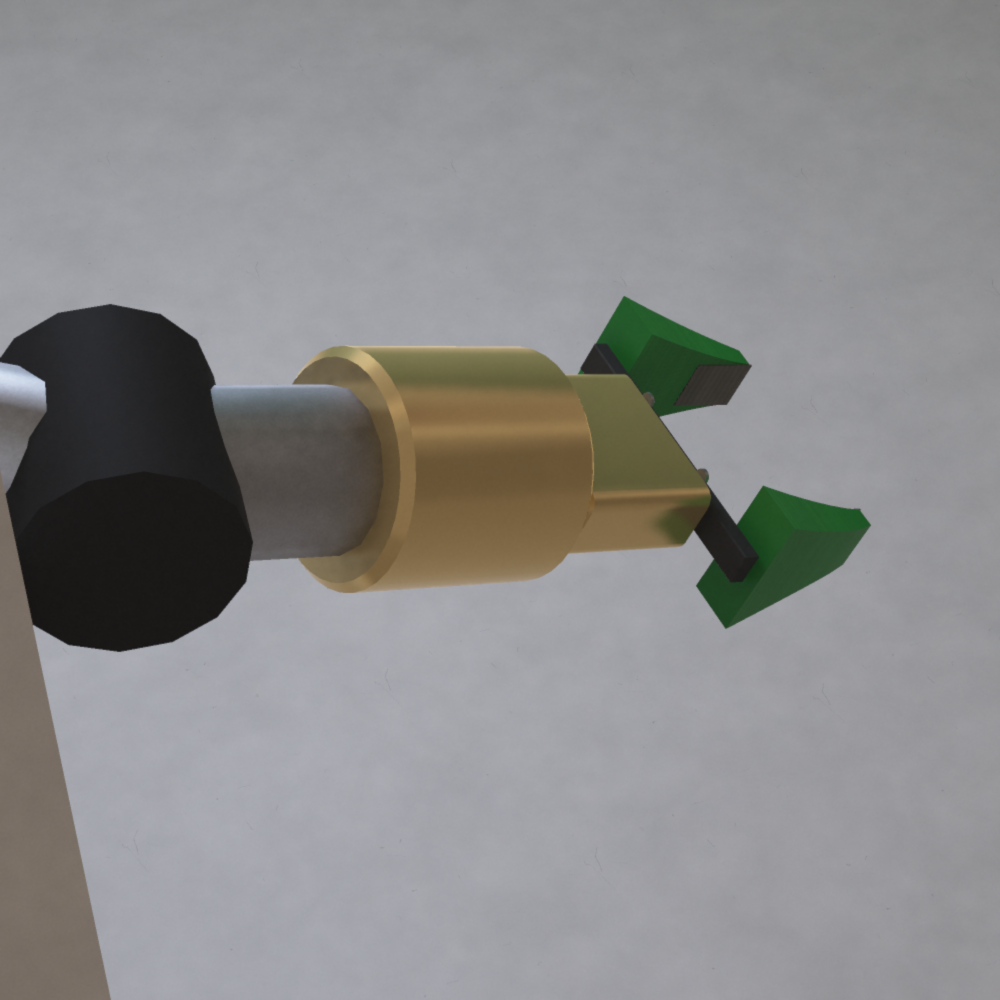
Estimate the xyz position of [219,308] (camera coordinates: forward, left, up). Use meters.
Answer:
(2.129, 0.235, 0.161)

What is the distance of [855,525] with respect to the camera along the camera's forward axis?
2.596 feet

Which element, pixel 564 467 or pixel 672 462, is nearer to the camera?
pixel 564 467

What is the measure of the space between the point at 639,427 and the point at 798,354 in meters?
1.315

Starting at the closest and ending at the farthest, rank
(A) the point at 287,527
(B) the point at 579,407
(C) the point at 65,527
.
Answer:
(C) the point at 65,527, (A) the point at 287,527, (B) the point at 579,407

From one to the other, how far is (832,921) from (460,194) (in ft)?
2.745

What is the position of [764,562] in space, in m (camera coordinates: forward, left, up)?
(0.764, -0.080, -0.019)

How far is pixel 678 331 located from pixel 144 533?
0.241 m

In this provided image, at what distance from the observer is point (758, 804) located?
1728 mm

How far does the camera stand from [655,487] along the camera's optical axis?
75.5 cm

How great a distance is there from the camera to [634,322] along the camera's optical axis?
0.806 meters

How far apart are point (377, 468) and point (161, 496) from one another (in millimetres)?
80

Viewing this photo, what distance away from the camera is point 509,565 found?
2.390ft

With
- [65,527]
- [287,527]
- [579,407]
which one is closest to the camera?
[65,527]

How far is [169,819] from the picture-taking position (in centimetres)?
172.8

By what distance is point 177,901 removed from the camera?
1.677 m

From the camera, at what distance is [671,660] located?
5.993 ft

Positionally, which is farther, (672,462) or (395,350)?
(672,462)

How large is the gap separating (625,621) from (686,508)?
1.097 metres

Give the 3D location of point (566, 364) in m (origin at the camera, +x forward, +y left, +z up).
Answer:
(2.068, -0.054, 0.110)

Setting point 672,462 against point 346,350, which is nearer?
point 346,350

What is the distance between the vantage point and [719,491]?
1.955 metres

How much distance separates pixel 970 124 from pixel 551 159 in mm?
383
